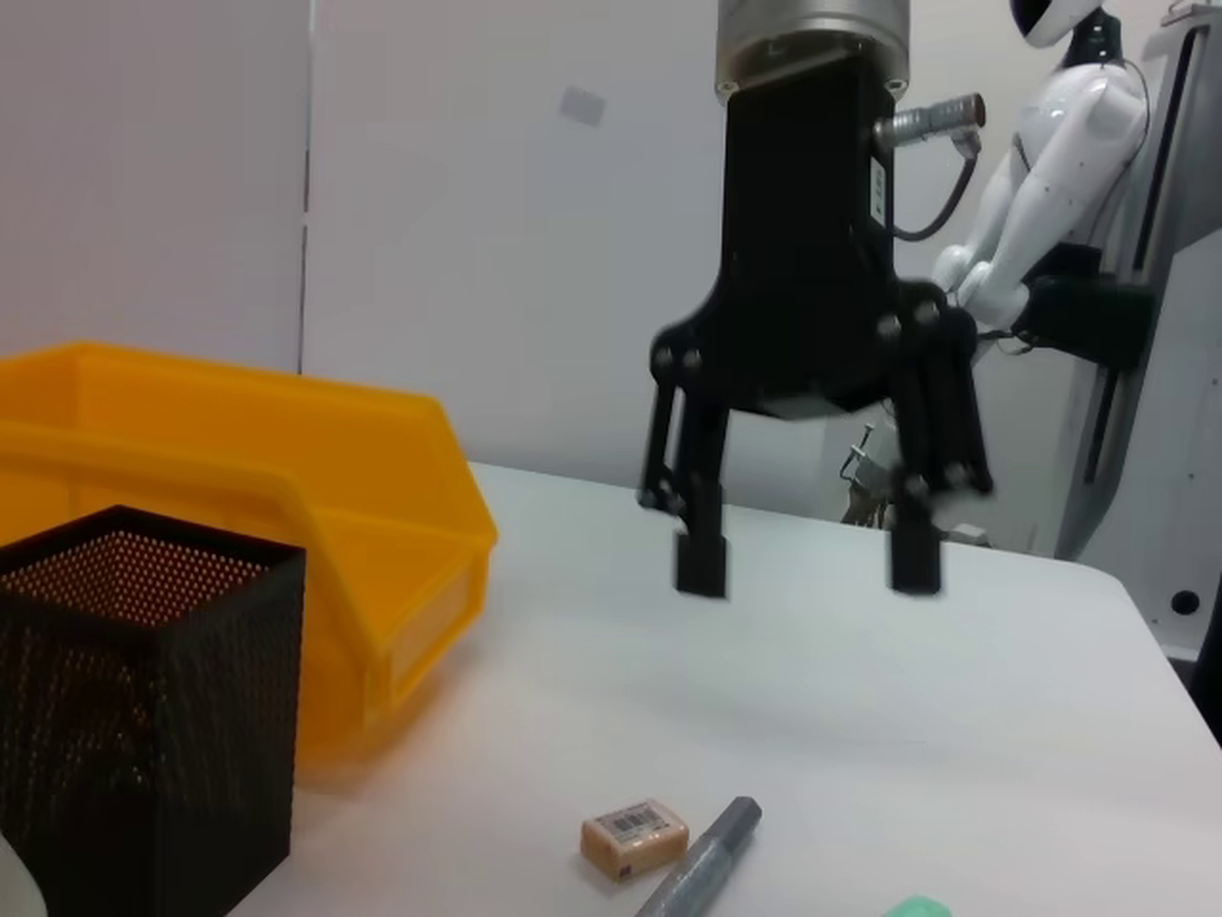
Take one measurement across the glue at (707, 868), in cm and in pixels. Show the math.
Real span ~ 1.6 cm
Opposite edges: (688, 852), (725, 882)
Span in pixels = sqrt((725 - 688)**2 + (882 - 852)**2) = 48 px
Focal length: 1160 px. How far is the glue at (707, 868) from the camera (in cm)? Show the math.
Distance = focal length * real span / span in pixels = 1160 * 1.6 / 48 = 38.7 cm
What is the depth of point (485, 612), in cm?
60.2
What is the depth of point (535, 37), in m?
0.80
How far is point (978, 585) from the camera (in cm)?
71.9
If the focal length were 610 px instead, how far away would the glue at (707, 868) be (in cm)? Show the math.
Distance = focal length * real span / span in pixels = 610 * 1.6 / 48 = 20.3 cm
